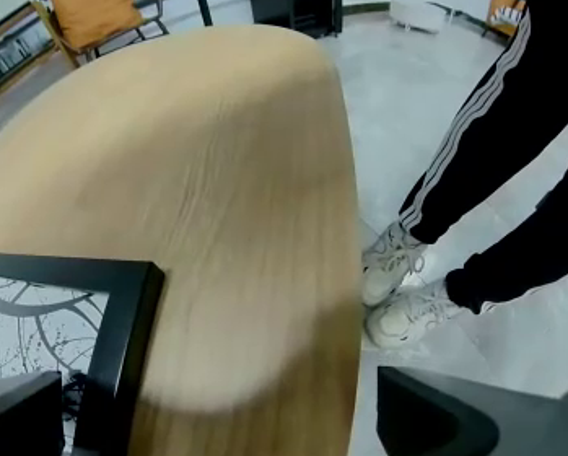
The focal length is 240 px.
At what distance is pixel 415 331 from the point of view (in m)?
0.42

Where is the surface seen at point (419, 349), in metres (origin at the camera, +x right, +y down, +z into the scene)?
(0.285, 0.237, 0.455)

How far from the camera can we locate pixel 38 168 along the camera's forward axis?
0.15m

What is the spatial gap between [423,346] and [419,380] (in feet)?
1.46

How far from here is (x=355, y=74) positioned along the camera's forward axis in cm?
103.8

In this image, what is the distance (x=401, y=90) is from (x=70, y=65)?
1437mm

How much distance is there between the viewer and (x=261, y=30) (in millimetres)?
253

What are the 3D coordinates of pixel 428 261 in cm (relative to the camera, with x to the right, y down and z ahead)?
(33.9, 7.1, 55.2)

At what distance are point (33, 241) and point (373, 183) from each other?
70.2 centimetres

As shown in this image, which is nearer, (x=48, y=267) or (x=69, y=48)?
(x=48, y=267)

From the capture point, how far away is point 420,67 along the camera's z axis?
1.10 m

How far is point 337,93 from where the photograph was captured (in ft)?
0.53

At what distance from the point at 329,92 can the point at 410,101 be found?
97.5cm

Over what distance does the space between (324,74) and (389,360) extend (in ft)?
1.63

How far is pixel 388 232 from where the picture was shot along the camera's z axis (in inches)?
20.17

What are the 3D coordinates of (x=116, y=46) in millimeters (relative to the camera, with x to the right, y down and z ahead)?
(-785, -962, 925)

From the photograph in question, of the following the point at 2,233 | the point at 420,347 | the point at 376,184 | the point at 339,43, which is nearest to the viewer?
the point at 2,233

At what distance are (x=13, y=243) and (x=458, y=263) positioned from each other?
0.76 meters

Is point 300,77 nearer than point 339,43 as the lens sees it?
Yes

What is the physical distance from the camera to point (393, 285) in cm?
46.3

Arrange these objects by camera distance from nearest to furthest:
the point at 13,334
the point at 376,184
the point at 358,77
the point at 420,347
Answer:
1. the point at 13,334
2. the point at 420,347
3. the point at 376,184
4. the point at 358,77

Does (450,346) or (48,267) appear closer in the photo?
(48,267)

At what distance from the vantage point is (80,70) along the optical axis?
0.957 ft
